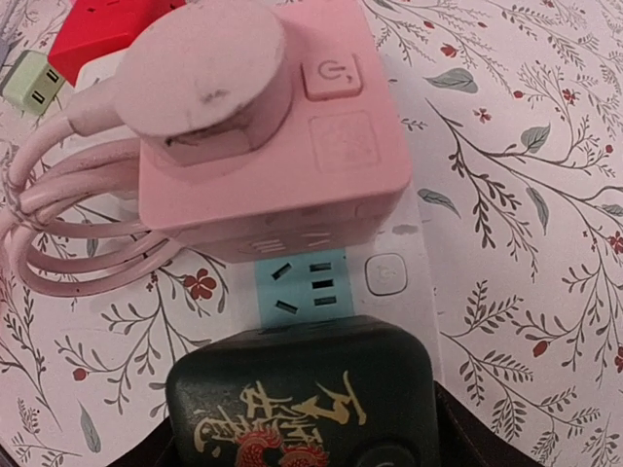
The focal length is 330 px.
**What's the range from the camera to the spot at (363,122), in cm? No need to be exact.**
It's roughly 7 cm from the lens.

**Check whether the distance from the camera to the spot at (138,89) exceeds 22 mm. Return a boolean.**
true

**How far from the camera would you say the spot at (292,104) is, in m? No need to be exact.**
Depth: 0.07 m.

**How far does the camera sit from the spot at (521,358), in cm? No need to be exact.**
It's roughly 14 cm from the lens.

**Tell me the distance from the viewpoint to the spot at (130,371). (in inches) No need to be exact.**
6 in or so.

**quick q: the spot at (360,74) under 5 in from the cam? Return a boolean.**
true

